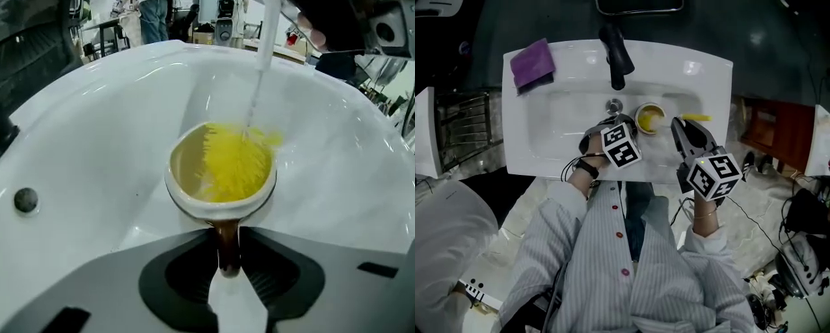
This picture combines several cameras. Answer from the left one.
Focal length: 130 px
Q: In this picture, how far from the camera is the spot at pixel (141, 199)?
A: 6.6in
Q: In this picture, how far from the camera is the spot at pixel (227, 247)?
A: 3.4in
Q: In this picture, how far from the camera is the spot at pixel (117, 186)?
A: 5.6in
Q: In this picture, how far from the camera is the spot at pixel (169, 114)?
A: 7.0in
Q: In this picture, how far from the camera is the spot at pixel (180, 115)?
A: 7.5in
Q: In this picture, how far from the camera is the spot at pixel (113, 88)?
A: 4.5in
